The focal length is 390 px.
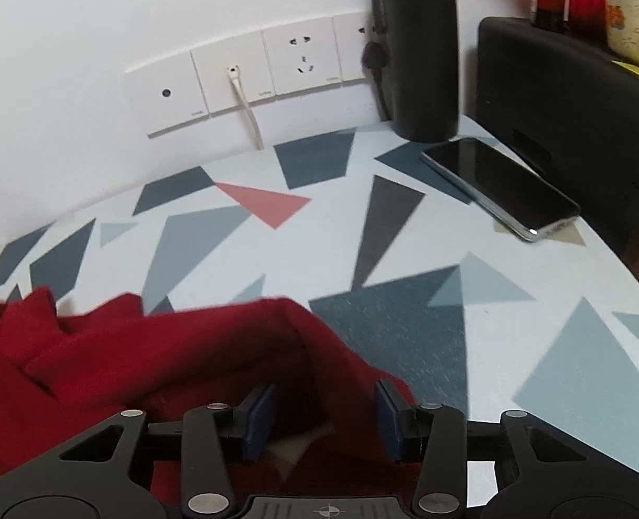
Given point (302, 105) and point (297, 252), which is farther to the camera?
point (302, 105)

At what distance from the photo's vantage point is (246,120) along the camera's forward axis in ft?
1.541

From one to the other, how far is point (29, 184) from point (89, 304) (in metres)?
0.265

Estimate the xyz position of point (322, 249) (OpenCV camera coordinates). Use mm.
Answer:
(3, -8, 327)

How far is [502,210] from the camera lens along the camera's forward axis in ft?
1.015

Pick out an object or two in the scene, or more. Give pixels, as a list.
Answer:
- dark red knit garment (143, 360)

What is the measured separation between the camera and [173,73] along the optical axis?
1.334 feet

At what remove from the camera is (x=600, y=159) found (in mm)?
288

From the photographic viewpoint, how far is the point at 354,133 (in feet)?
1.565

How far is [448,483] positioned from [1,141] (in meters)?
0.594

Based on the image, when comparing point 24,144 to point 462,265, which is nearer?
point 462,265

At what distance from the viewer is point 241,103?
1.484 ft

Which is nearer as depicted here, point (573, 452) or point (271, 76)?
point (573, 452)

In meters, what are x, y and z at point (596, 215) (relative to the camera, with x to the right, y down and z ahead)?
(0.266, -0.049, 0.312)

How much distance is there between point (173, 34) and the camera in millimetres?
378

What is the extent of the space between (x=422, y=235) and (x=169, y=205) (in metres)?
0.280

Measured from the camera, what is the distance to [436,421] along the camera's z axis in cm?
8.3

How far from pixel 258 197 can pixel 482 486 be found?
1.090 ft
